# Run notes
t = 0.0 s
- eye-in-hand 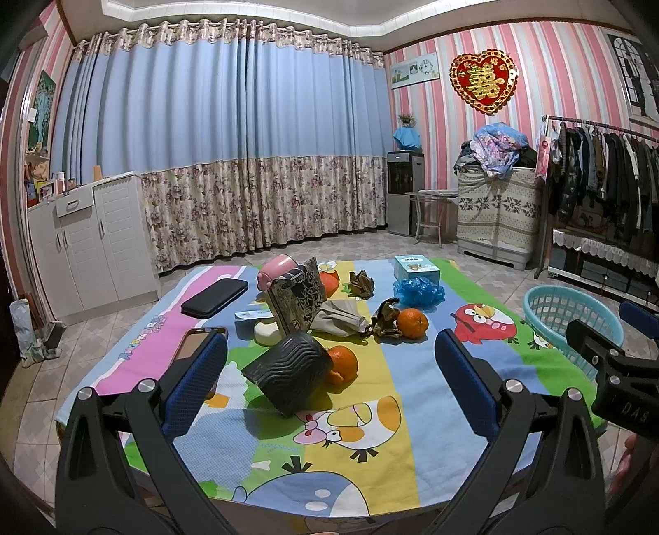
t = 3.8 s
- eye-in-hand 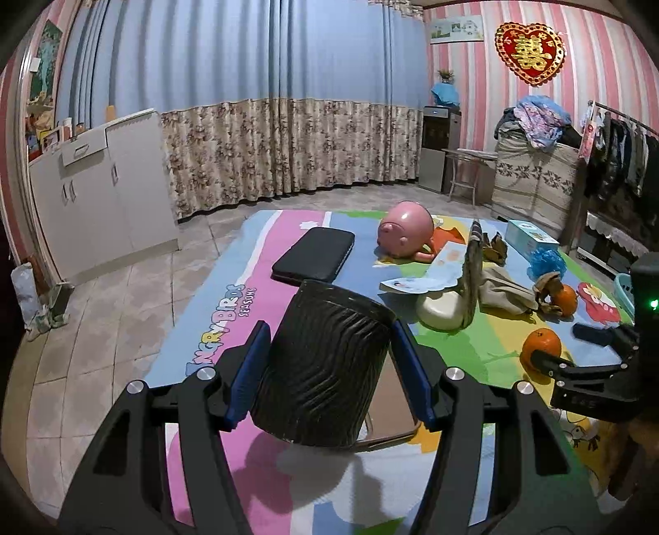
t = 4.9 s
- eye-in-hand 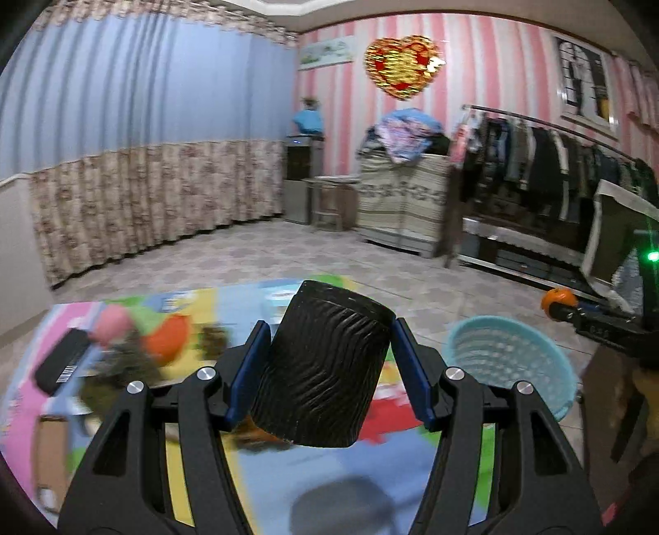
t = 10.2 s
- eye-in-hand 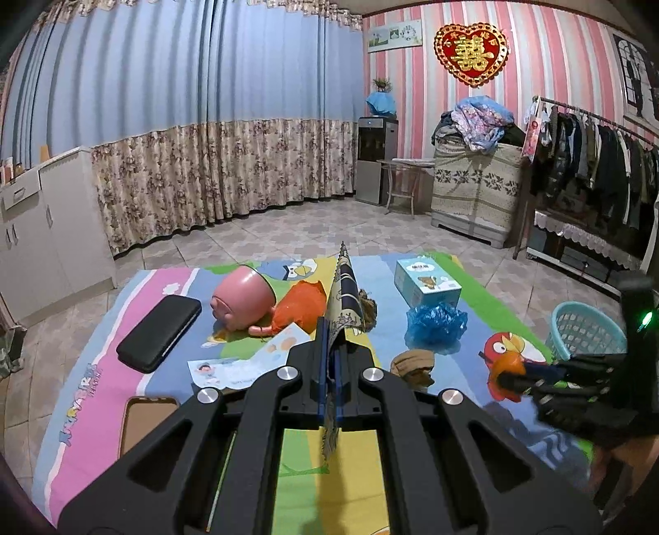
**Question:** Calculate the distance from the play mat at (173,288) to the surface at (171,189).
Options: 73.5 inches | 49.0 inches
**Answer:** 73.5 inches

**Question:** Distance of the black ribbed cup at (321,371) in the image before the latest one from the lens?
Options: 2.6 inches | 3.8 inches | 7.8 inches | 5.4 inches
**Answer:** 3.8 inches

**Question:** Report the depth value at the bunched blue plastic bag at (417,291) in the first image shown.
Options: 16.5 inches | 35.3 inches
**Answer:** 16.5 inches

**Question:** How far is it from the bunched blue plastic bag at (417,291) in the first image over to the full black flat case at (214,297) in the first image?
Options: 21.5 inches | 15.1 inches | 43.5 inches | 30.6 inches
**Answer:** 15.1 inches

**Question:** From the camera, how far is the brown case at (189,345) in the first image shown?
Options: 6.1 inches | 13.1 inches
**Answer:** 13.1 inches

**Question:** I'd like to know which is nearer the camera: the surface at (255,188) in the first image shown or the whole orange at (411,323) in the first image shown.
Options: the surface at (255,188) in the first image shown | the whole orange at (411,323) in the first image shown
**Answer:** the whole orange at (411,323) in the first image shown

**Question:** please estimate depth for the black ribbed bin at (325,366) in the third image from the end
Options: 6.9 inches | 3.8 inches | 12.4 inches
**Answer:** 3.8 inches

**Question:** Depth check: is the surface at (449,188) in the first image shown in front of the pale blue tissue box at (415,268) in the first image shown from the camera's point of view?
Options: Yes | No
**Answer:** No

